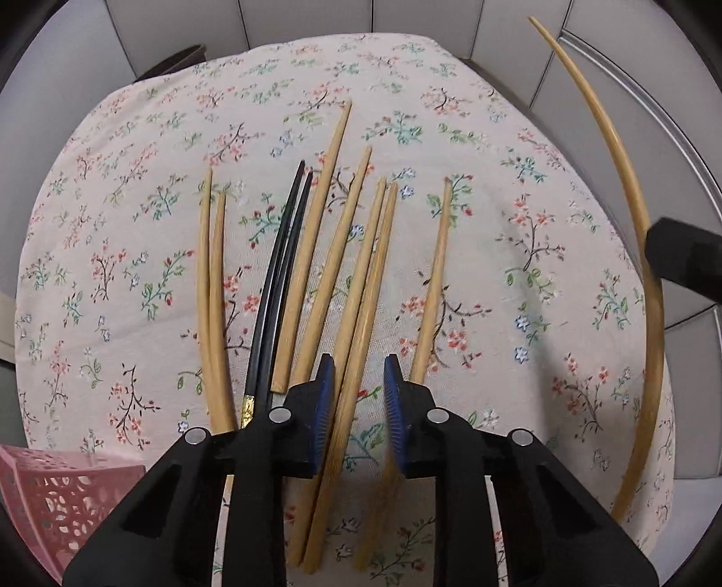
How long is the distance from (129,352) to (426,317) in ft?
0.622

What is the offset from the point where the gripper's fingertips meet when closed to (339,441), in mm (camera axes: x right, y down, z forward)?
(-10, 35, -11)

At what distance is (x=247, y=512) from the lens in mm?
42

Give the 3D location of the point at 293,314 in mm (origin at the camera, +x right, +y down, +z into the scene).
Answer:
(-35, 10, 141)

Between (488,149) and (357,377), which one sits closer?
(357,377)

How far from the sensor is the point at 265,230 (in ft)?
0.535

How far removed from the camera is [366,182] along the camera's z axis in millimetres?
176

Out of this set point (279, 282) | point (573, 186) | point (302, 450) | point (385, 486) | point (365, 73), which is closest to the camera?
point (302, 450)

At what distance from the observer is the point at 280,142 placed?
0.190 m

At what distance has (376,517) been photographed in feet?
0.347

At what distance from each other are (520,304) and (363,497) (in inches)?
5.34

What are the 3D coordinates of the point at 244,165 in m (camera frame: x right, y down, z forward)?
(-0.089, -0.099, 0.182)

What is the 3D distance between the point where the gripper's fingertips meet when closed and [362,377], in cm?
0.6

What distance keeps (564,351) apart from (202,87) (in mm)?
454

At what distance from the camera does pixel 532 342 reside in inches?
5.33

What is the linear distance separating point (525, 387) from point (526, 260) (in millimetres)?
79

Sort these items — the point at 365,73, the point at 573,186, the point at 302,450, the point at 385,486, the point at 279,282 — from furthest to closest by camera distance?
the point at 365,73
the point at 573,186
the point at 279,282
the point at 385,486
the point at 302,450

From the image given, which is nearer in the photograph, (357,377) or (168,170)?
(357,377)

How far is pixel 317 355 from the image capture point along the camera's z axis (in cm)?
13.8

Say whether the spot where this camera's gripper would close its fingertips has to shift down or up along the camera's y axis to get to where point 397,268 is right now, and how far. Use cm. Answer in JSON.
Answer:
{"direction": "up", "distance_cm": 5.0}

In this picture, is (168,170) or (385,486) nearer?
(385,486)

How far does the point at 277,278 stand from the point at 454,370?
0.349 feet

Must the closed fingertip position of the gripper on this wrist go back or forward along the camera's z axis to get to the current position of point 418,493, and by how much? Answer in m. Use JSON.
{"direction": "back", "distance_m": 0.021}

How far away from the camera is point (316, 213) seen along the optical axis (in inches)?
6.38

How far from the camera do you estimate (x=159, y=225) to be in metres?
0.166

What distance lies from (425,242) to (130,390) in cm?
21.1

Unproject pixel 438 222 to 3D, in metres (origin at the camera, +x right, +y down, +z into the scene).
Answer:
(0.048, -0.045, 0.164)
